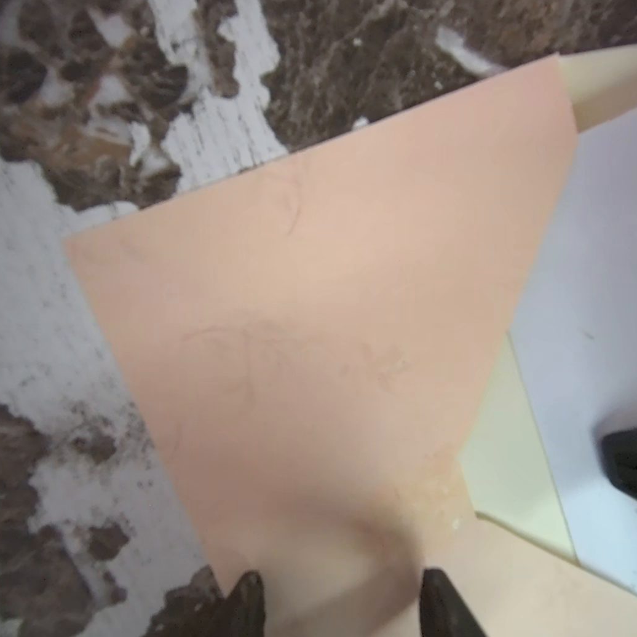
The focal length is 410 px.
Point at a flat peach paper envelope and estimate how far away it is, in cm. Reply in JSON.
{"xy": [309, 338], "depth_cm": 9.3}
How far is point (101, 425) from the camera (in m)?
0.087
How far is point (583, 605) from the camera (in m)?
0.115
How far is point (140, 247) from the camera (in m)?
0.085
